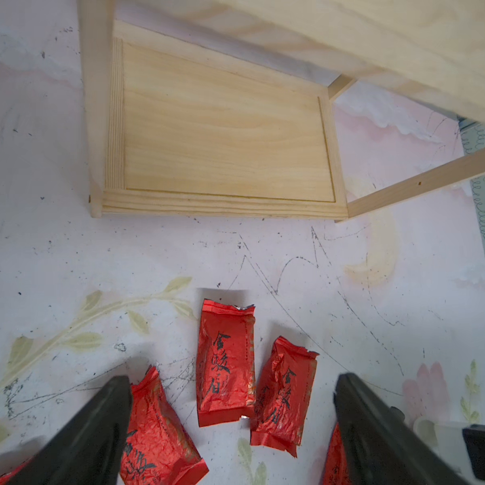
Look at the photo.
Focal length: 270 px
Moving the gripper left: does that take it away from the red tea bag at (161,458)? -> Nope.
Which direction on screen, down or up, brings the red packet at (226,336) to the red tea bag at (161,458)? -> Down.
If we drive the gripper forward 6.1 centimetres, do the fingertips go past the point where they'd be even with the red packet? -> Nope.
